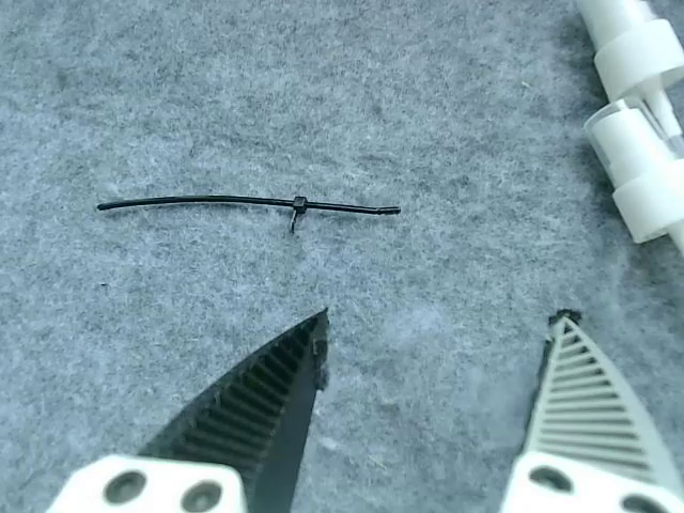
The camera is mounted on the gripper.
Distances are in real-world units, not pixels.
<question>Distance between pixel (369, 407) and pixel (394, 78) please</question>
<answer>About 4.5 inches.</answer>
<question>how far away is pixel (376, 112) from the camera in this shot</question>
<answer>About 6.8 inches.</answer>
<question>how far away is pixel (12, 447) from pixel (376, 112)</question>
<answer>About 6.8 inches.</answer>
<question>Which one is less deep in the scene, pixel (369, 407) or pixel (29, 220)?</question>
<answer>Pixel (369, 407).</answer>
